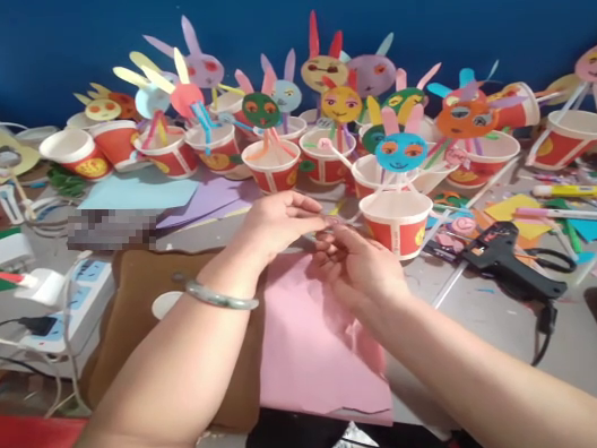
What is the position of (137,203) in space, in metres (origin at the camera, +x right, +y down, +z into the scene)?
(-0.228, -0.039, 0.498)

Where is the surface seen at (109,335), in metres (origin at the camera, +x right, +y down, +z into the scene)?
(-0.184, 0.144, 0.347)

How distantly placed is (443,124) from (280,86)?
0.21m

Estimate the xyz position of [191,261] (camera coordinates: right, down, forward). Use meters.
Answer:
(-0.112, 0.052, 0.374)

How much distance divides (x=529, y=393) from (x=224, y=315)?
230mm

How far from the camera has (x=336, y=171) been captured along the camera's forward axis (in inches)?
19.71

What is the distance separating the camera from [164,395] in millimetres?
278

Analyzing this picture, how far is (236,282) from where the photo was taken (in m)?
0.32

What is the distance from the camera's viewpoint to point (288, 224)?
1.186ft

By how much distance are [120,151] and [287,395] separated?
48.0 centimetres

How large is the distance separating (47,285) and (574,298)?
1.770 ft

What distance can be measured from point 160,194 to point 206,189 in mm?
67

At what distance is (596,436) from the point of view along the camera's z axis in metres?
0.24

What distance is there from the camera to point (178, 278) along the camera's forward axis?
0.35m

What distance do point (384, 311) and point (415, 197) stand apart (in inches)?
6.51

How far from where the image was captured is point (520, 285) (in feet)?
1.26

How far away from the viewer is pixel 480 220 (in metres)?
0.46

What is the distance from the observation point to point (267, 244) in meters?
0.34
